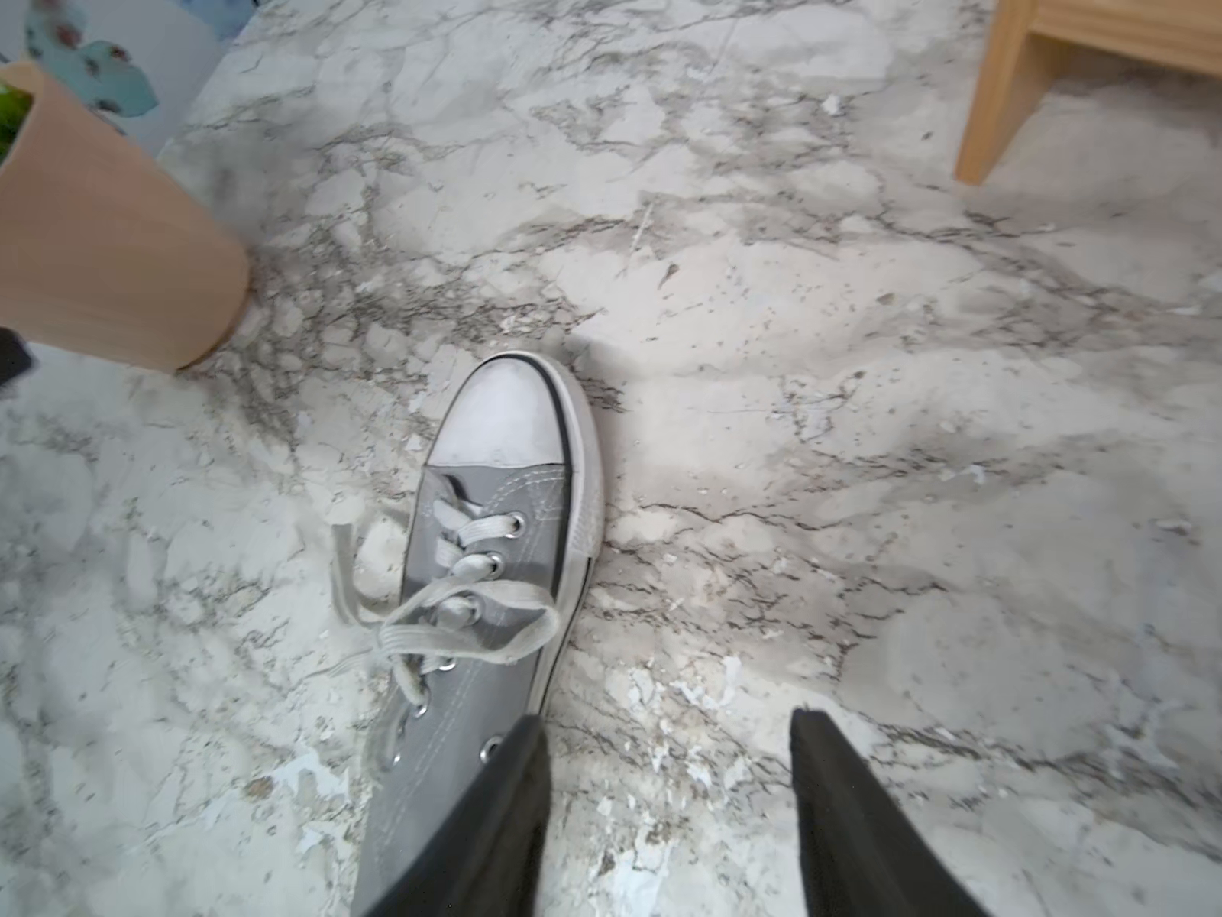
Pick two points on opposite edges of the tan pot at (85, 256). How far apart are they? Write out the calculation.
Actual size ≈ 11.9 cm
Opposite edges: (55, 344), (138, 146)
Size in the image = √((138 - 55)² + (344 - 146)²) = 215 px
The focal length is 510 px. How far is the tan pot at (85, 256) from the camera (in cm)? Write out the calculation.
Distance from the camera = focal length · actual size / size in the image = 510 · 11.9 / 215 = 28.2 cm
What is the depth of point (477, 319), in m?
0.297
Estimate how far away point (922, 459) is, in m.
0.205
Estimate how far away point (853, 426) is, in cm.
21.7
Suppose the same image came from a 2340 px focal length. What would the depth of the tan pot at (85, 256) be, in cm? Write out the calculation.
Distance from the camera = focal length · actual size / size in the image = 2340 · 11.9 / 215 = 129.5 cm
